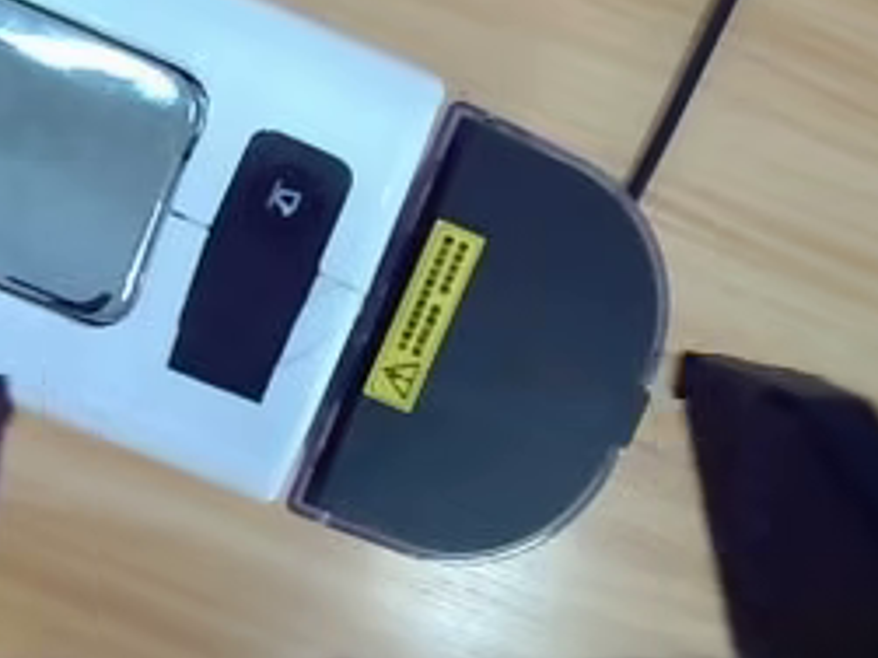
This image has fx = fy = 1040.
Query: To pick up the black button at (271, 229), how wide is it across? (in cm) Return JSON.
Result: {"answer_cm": 2.0}
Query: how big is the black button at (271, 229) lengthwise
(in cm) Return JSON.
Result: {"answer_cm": 4.8}
